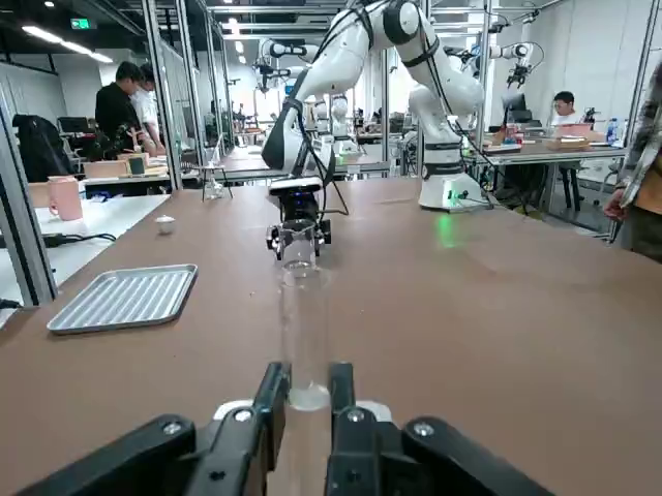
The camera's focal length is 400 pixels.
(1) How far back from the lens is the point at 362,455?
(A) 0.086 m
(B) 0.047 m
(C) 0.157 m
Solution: A
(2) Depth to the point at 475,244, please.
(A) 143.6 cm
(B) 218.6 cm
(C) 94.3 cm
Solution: C
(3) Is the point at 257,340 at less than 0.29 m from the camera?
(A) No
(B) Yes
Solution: A
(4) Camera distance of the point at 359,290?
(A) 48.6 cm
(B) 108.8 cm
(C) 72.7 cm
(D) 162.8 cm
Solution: C
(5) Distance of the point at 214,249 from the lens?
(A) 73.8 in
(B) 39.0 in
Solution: B
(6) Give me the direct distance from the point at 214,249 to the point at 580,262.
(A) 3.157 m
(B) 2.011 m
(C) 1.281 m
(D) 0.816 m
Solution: D
